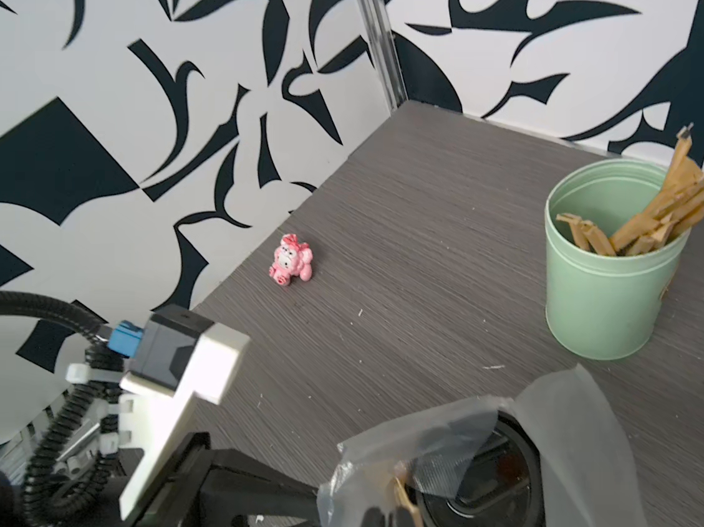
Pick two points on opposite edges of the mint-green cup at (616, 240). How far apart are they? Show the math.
True span ≈ 17.5 cm
Edges: (615, 159), (618, 357)
Span in pixels = √((618 − 615)² + (357 − 159)²) = 198 px
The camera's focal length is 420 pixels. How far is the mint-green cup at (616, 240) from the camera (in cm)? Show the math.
Distance from the camera = focal length × true span / span in pixels = 420 × 17.5 / 198 = 37.1 cm
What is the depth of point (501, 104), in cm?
68.4
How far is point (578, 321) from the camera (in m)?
0.396
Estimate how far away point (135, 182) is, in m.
0.591
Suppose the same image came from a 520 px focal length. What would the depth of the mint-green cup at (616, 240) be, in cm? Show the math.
Distance from the camera = focal length × true span / span in pixels = 520 × 17.5 / 198 = 46.0 cm
